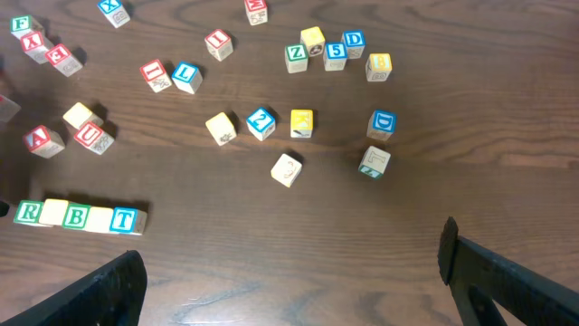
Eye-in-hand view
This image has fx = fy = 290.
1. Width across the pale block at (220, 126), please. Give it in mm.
Close to 31 millimeters.
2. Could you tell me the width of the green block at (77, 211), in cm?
My estimate is 2.8 centimeters.
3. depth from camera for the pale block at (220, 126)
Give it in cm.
Roughly 40.5 centimeters.
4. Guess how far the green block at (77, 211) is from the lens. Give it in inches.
It's roughly 14.5 inches from the lens.
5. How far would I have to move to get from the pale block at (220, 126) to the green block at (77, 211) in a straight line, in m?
They're about 0.209 meters apart.
